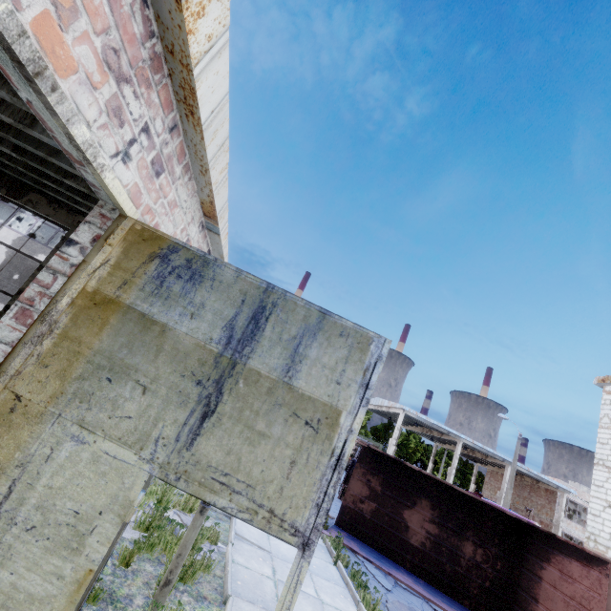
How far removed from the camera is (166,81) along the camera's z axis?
255cm

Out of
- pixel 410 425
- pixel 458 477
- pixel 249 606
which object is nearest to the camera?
pixel 249 606

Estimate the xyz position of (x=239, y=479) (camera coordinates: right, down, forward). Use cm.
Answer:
(-51, 133, 234)

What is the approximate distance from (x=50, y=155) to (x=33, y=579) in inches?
184

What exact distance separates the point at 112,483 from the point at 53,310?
1471 mm

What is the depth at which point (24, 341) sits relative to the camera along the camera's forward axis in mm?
2490

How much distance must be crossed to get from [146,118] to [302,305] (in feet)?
6.67

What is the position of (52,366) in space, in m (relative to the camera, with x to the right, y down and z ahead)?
(-2.02, 0.48, 2.43)

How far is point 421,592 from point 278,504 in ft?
32.7

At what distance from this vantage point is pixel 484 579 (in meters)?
9.43

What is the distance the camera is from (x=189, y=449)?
2361mm

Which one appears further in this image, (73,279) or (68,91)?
(73,279)

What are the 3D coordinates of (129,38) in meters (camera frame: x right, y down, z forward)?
(-1.18, -1.78, 2.04)

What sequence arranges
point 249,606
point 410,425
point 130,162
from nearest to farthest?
point 130,162 < point 249,606 < point 410,425

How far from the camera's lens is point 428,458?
2406 inches

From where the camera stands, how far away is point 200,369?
100 inches

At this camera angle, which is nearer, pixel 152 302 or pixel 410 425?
pixel 152 302

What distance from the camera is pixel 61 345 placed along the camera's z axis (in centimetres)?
248

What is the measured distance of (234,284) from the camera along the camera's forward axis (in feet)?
9.16

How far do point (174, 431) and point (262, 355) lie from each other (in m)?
0.89

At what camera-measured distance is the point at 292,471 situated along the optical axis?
2393 mm

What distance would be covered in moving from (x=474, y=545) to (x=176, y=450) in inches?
468

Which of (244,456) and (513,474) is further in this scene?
(513,474)
